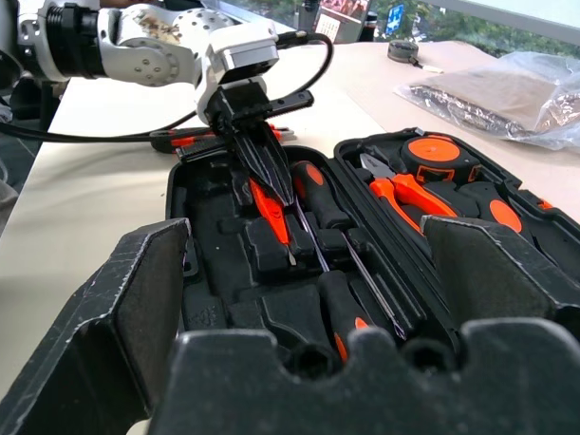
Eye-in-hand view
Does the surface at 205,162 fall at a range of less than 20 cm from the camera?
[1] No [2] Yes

1

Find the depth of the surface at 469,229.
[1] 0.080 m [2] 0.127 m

1

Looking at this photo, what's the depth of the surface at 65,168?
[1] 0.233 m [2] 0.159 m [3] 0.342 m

3

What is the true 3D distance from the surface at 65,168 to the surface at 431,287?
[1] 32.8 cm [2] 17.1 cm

1

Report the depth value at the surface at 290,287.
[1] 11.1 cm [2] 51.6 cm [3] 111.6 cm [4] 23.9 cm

4

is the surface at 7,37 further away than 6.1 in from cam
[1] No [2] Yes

2

